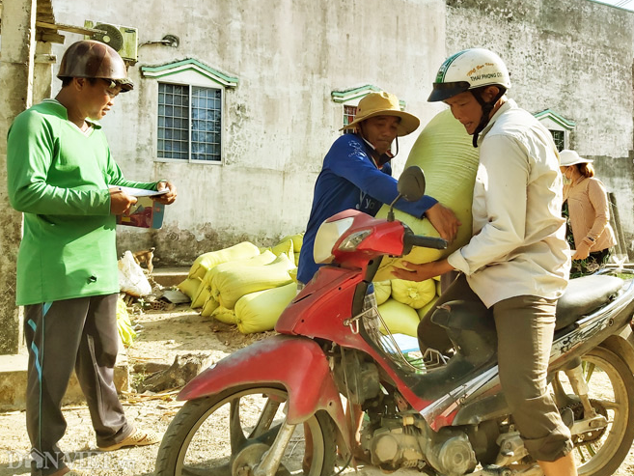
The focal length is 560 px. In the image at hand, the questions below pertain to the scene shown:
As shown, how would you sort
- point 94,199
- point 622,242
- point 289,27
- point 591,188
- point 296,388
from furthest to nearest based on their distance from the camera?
point 289,27, point 622,242, point 591,188, point 94,199, point 296,388

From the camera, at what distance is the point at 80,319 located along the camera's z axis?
8.95ft

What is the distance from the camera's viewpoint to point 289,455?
3.00 meters

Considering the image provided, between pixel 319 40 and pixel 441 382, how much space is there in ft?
35.0

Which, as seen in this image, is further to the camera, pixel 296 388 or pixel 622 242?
pixel 622 242

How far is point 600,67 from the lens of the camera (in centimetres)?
1523

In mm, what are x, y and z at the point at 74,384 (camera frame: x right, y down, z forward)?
(-1643, 995, 3833)

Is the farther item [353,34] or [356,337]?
[353,34]

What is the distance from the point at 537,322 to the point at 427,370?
1.68ft

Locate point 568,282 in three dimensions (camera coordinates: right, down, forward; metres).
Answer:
(1.14, 0.20, 2.54)

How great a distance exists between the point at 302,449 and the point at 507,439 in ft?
4.01

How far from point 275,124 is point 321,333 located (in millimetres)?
9774

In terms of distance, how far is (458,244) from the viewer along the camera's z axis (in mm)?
2408

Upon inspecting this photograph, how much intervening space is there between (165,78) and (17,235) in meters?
7.49

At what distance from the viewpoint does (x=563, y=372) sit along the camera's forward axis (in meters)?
2.72

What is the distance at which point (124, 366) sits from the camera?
3991 mm

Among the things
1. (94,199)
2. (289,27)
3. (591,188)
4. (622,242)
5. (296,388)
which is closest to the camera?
(296,388)

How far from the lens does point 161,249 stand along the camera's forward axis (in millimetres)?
10551

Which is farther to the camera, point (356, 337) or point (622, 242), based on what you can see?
point (622, 242)

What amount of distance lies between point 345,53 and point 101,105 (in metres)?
10.1

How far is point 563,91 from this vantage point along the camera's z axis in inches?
581

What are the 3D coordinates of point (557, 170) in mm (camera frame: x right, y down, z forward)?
(935, -263, 2192)

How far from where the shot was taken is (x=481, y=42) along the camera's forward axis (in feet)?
44.7
